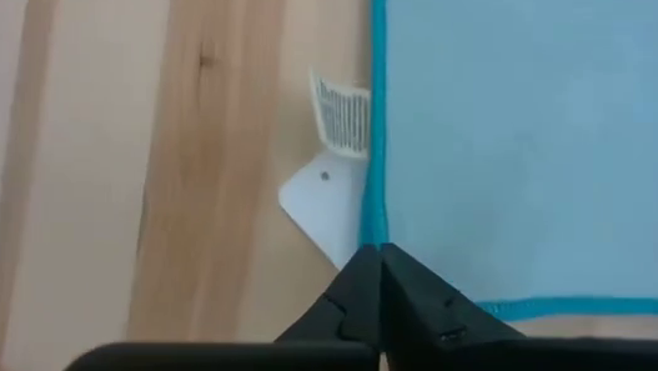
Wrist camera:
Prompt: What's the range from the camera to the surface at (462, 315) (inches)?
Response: 2.6 inches

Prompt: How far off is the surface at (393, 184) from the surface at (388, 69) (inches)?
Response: 1.6 inches

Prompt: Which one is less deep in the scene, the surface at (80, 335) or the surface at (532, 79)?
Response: the surface at (80, 335)

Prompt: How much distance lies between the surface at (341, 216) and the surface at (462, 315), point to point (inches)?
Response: 3.1 inches

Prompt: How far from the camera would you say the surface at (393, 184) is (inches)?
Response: 5.7 inches

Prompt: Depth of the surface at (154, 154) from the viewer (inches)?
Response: 5.3 inches

